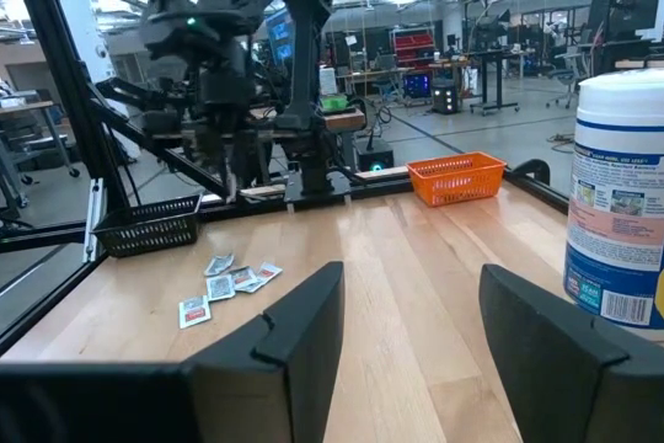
Relative to my fingers, the tub at (651, 196) is on my right.
The Euclidean distance from the gripper fingertips to the loose packets at (230, 282) is 443 millimetres.
